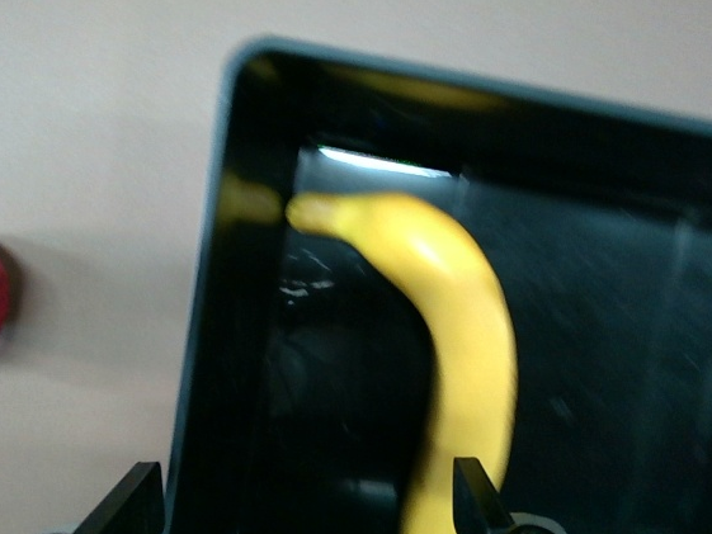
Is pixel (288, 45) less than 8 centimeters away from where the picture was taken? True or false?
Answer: false
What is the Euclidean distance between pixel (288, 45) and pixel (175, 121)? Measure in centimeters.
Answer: ~12.5 centimeters
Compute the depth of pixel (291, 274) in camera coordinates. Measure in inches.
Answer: Depth: 9.4 inches.
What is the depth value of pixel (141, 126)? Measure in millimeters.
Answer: Roughly 234 millimeters from the viewpoint.
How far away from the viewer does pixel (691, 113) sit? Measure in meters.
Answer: 0.231 meters, roughly.
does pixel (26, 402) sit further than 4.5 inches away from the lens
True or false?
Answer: true
